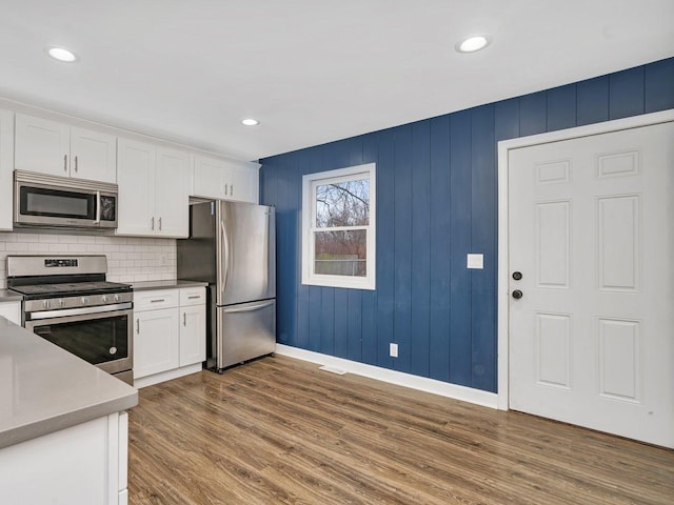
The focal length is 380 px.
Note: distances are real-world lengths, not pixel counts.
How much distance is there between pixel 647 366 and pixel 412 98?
2391mm

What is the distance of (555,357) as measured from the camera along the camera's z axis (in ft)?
8.87

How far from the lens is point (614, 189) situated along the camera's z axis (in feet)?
8.13

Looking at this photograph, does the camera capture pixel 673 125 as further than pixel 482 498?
Yes

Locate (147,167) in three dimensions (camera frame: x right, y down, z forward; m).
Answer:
(-1.81, -0.81, 3.61)

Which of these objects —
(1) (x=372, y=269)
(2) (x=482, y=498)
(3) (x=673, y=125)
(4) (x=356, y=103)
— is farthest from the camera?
(1) (x=372, y=269)

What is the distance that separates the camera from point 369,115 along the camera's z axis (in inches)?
126

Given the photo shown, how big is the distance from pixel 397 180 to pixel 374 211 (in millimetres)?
377

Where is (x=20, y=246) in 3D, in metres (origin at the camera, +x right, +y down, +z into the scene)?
(-2.64, -0.05, 3.14)

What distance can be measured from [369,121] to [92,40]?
208 centimetres

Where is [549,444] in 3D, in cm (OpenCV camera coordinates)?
(133, 121, 237)

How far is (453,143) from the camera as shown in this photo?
314cm

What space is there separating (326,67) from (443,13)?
2.63ft

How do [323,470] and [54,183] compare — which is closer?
[323,470]

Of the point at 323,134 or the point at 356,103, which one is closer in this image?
the point at 356,103

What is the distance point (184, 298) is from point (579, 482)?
3306mm

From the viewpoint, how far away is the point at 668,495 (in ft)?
6.14

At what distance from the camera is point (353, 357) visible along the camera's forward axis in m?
3.77

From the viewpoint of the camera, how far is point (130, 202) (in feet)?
11.4

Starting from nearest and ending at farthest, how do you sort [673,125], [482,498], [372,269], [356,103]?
[482,498]
[673,125]
[356,103]
[372,269]

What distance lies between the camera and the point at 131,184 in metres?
3.49

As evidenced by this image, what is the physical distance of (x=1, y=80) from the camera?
8.35ft

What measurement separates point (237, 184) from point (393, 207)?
1.99m
